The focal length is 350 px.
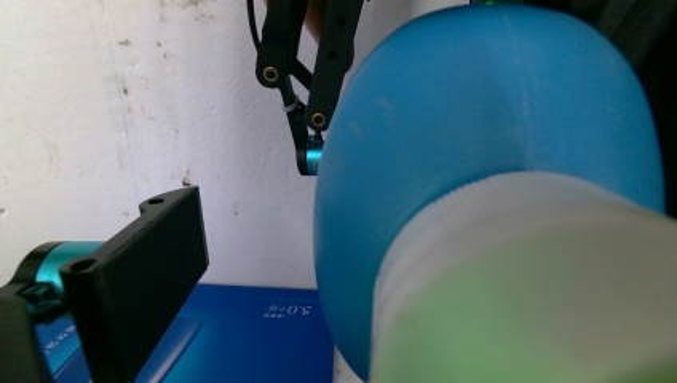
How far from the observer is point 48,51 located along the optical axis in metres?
0.23

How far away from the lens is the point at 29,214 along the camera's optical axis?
27.1 centimetres

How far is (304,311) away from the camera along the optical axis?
0.824 feet

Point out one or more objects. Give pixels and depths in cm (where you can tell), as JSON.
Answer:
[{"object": "blue box", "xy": [240, 335], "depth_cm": 22.8}, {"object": "cap", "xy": [527, 280]}]

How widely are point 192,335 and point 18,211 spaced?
18.0 centimetres

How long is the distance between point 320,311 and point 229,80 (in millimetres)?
176

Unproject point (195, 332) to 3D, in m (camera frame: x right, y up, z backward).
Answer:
(-0.096, -0.094, -0.230)

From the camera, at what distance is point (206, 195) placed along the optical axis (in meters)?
0.26

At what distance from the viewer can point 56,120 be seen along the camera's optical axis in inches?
9.76

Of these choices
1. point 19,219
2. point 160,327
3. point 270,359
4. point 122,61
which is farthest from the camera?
point 19,219

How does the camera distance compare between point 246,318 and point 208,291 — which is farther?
point 208,291

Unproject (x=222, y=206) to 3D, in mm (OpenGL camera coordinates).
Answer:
(-88, -11, -264)

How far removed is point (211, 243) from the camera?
27.3 centimetres

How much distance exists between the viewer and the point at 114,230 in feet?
0.89

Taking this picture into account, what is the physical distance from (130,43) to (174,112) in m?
0.05

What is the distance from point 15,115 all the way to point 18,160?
0.110ft

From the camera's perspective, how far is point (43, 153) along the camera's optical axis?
0.839 ft

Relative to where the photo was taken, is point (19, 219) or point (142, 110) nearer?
point (142, 110)
